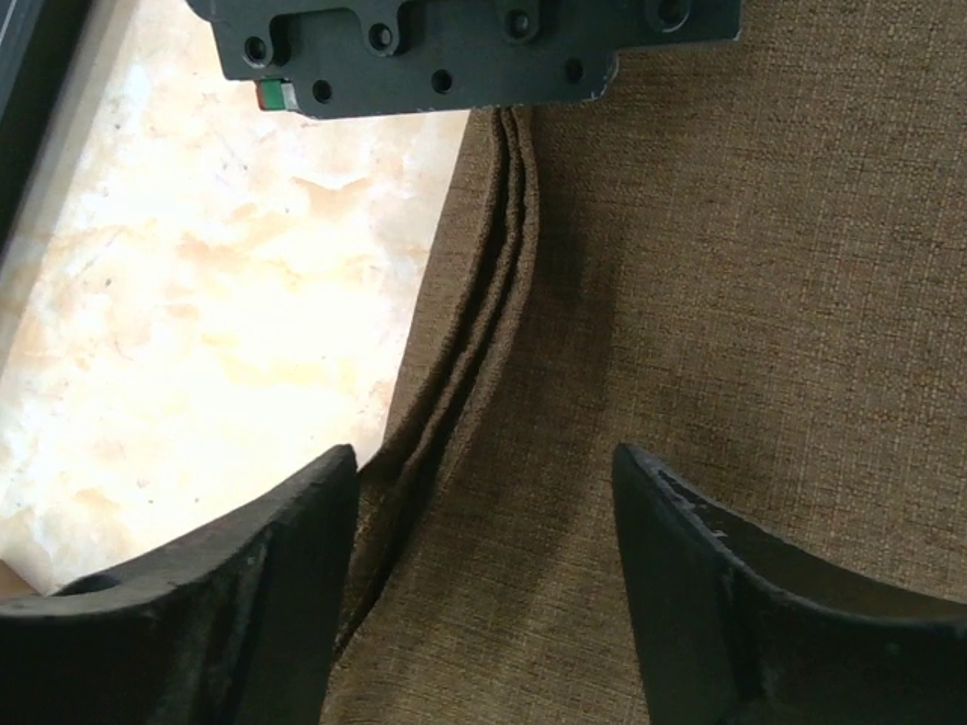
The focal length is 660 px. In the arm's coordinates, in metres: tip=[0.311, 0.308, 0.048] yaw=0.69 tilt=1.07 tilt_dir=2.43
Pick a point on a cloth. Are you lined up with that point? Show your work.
Cloth: at (783, 272)
Spot straight below the gripper: (518, 461)
Error right in the image ≈ 0.071 m
Error up in the image ≈ 0.047 m
Image right, in the arm's axes = (cos(yaw), sin(yaw)) = (cos(0.69), sin(0.69)) = (0.771, 0.637)
Image up, in the arm's axes = (-sin(yaw), cos(yaw)) = (-0.637, 0.771)
Move = error right × image right + error up × image up = 0.071 × (0.771, 0.637) + 0.047 × (-0.637, 0.771) = (0.025, 0.081) m
New position = tip + move = (0.311, 0.308) + (0.025, 0.081) = (0.336, 0.389) m
Distance to move = √(0.025² + 0.081²) = 0.085 m
Lined up (within 0.02 m)? 0.085 ≥ 0.02, so no
